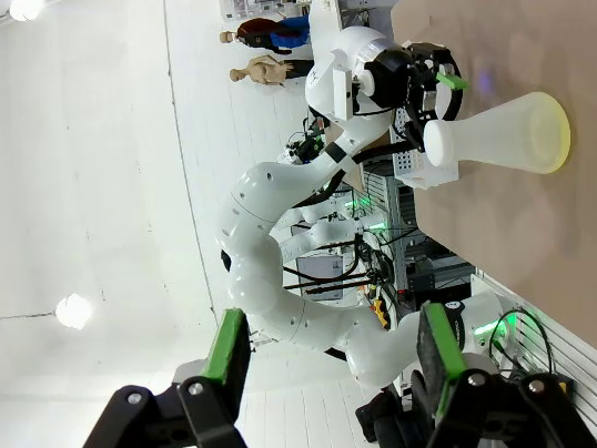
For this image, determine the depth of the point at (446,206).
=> 83.1 centimetres.
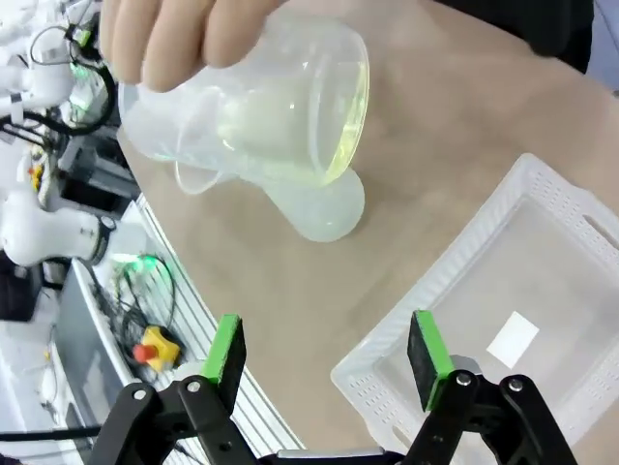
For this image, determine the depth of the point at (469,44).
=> 40.4 centimetres.
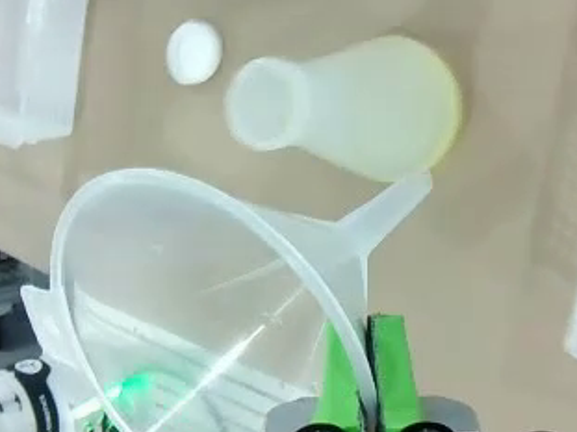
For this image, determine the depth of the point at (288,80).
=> 33.7 centimetres.
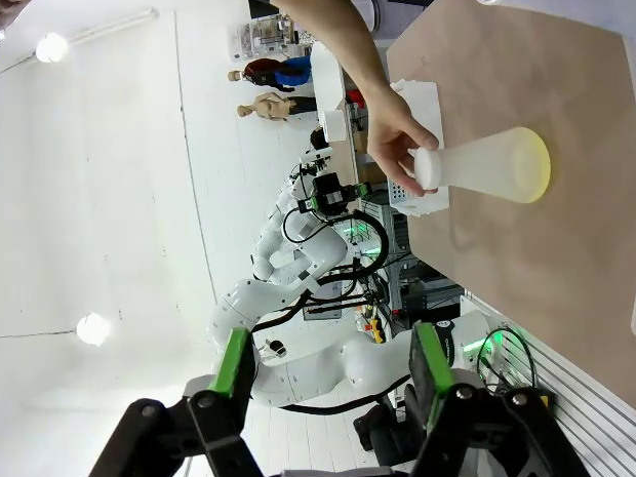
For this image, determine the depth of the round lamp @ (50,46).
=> 328.7 centimetres.
